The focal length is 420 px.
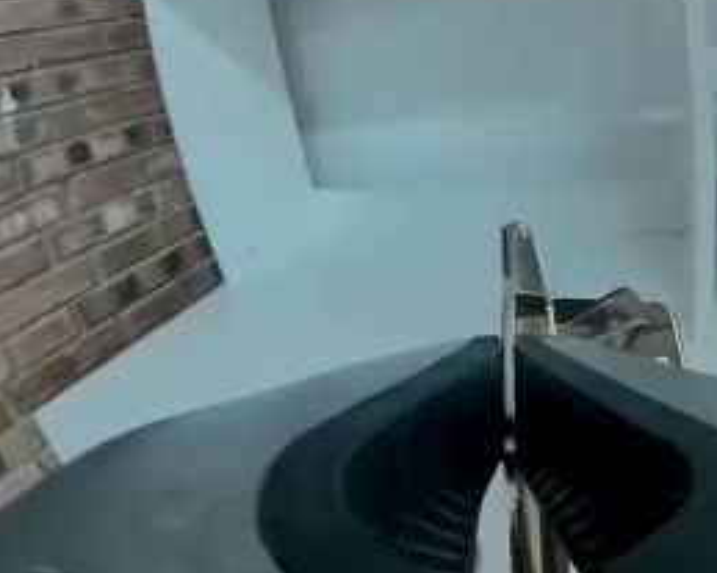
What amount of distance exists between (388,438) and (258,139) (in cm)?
74.0

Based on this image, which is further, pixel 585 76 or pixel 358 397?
pixel 585 76

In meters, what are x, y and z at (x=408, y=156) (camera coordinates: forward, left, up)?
(0.771, -0.088, 0.242)

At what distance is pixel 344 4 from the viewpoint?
66.7 cm

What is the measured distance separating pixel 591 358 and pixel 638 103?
58.5cm

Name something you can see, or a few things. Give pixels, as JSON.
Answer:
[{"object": "clip", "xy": [516, 314]}]

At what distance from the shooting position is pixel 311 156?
36.45 inches

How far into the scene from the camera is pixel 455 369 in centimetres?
9.7

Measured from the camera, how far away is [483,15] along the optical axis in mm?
534

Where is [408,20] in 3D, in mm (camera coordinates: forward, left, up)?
(614, -64, 444)

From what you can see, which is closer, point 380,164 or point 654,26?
point 654,26

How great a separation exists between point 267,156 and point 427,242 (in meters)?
0.34

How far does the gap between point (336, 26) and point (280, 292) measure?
19.32 inches

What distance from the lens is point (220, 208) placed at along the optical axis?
2.335 feet

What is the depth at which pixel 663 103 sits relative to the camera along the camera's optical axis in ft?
1.48

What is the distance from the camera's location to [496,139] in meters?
0.65

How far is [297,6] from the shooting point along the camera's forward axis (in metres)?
0.73

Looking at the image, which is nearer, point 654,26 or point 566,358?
point 566,358
